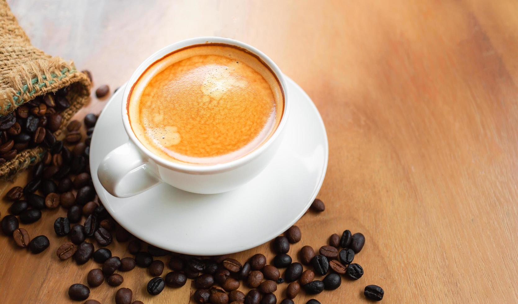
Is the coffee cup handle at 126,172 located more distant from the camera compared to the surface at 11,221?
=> no
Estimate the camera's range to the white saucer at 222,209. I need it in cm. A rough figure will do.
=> 32 cm
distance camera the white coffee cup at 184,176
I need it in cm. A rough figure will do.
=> 29 cm
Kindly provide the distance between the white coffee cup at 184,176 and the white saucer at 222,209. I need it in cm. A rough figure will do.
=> 4 cm
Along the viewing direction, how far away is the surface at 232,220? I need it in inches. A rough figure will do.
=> 12 in
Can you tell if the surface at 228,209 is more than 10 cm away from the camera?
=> yes
